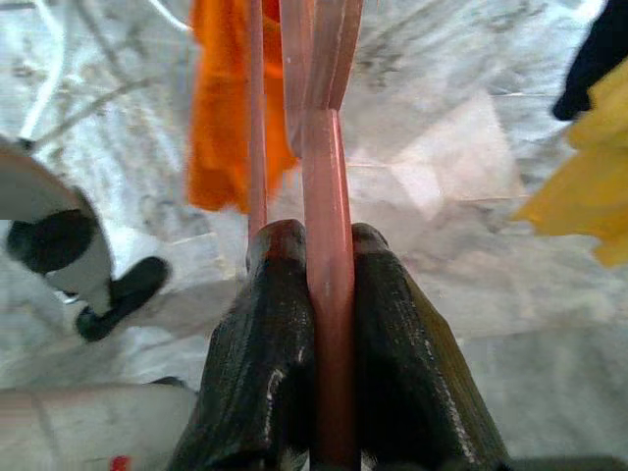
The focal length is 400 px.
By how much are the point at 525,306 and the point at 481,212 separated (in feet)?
0.724

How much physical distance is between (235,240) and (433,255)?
1.364 ft

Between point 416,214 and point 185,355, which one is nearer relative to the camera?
point 185,355

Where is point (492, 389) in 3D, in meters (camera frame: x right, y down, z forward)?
(0.345, 0.307, 0.772)

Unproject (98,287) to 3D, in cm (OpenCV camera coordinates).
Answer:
(-34.0, 8.9, 62.3)

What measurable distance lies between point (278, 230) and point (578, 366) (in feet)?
3.139

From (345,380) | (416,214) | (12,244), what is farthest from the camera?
(416,214)

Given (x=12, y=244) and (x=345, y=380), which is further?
(x=12, y=244)

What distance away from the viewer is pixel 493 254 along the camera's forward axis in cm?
86.1

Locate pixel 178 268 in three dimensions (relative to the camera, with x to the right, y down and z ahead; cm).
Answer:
(-27.1, 7.4, 78.8)

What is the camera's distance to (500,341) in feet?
2.633

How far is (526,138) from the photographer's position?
3.256ft

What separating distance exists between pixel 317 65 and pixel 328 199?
0.026 meters

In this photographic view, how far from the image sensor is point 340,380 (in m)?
0.064

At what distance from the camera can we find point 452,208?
2.927ft

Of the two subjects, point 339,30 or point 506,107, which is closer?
point 339,30

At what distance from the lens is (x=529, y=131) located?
1.002 metres

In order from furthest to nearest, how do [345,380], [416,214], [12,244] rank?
[416,214] > [12,244] > [345,380]

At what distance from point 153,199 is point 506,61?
99.6 cm

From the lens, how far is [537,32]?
1.157 meters

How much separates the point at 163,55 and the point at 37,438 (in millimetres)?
976

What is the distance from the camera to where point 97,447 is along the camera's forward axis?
263mm

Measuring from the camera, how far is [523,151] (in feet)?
3.201
